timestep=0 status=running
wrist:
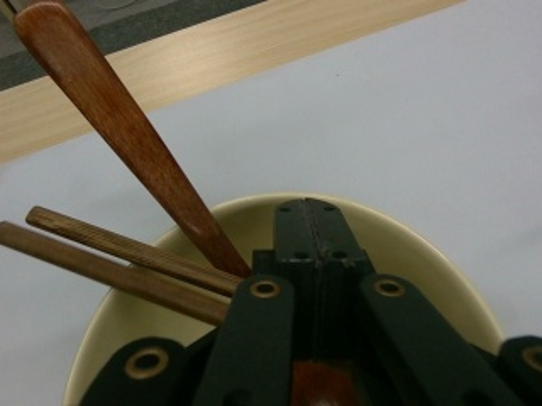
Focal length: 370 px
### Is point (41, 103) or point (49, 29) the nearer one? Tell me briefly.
Closer: point (49, 29)

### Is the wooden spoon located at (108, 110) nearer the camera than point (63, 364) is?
yes

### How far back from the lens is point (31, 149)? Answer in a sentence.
I'd say 25.5 cm.

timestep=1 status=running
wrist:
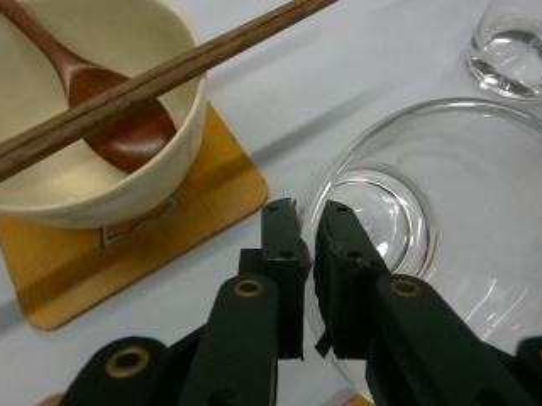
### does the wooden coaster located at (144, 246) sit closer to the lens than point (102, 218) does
no

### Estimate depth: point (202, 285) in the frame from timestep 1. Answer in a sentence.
It's about 18.8 cm away.

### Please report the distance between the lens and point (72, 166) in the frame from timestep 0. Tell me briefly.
Roughly 22.1 cm from the viewpoint.

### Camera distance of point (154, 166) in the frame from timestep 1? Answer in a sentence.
The camera is 13.8 cm from point (154, 166) in the frame from timestep 1.

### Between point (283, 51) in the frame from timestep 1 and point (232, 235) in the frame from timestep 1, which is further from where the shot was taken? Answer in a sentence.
Point (283, 51) in the frame from timestep 1 is further away.

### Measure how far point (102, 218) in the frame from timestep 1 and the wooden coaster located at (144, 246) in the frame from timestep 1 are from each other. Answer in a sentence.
It comes to 4.4 cm.

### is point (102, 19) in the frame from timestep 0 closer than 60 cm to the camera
no

